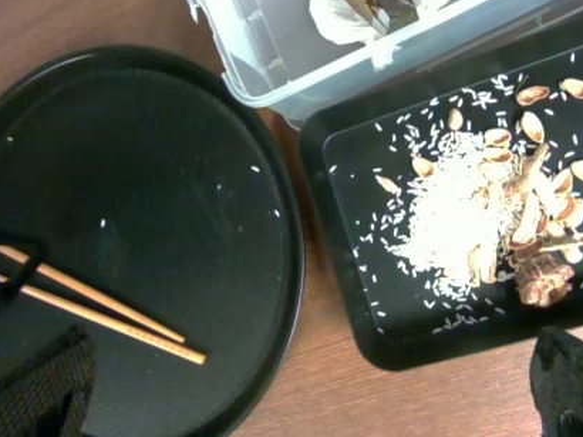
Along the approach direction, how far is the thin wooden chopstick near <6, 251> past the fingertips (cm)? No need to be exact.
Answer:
Around 29 centimeters to go.
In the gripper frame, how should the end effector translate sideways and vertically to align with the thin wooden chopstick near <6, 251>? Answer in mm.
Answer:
It's 290 millimeters to the left and 170 millimeters down in the gripper's frame.
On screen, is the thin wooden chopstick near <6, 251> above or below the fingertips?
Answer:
The thin wooden chopstick near <6, 251> appears above the fingertips in the camera image.
